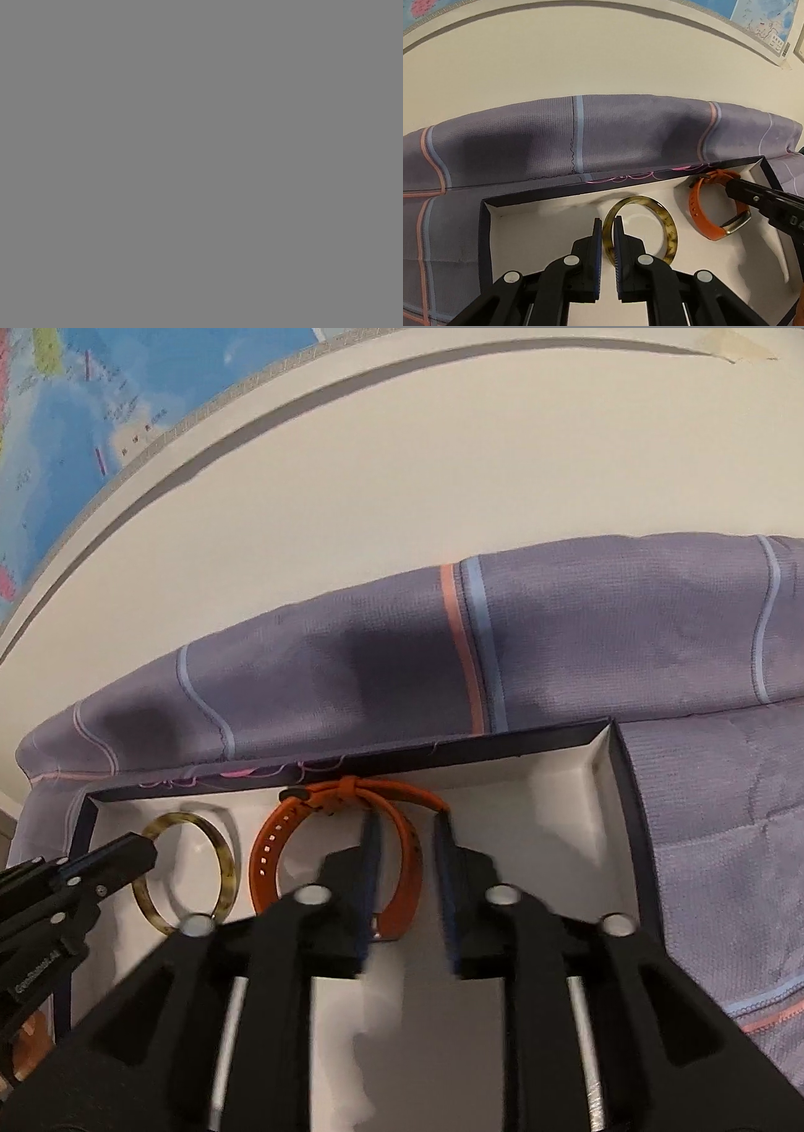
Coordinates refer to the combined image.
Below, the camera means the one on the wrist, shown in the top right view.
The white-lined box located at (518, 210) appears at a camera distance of 13.4 cm.
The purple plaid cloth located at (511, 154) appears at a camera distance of 17.9 cm.
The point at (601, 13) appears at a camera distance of 12.2 cm.
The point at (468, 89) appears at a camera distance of 13.9 cm.
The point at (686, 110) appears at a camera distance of 20.1 cm.
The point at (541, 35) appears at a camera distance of 12.5 cm.
